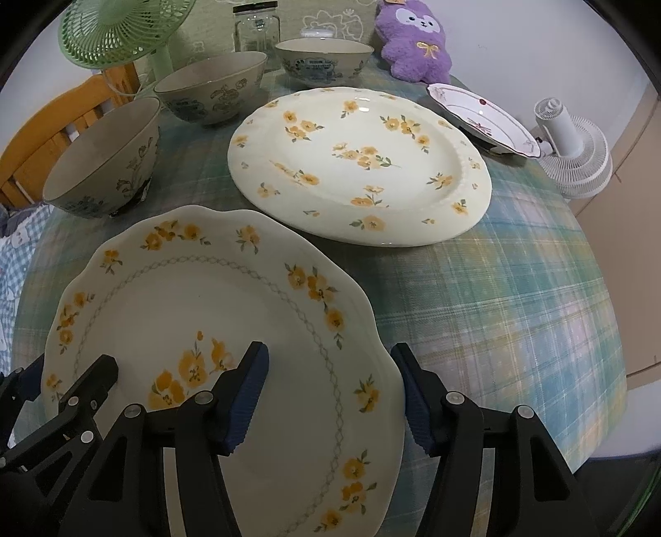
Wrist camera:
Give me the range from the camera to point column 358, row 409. 9.7 centimeters
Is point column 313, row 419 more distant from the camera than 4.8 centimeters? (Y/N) Y
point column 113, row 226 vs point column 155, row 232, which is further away point column 113, row 226
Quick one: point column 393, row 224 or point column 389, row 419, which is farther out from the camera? point column 393, row 224
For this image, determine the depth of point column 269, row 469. 9.6 centimeters
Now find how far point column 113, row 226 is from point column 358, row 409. 23.7 centimeters
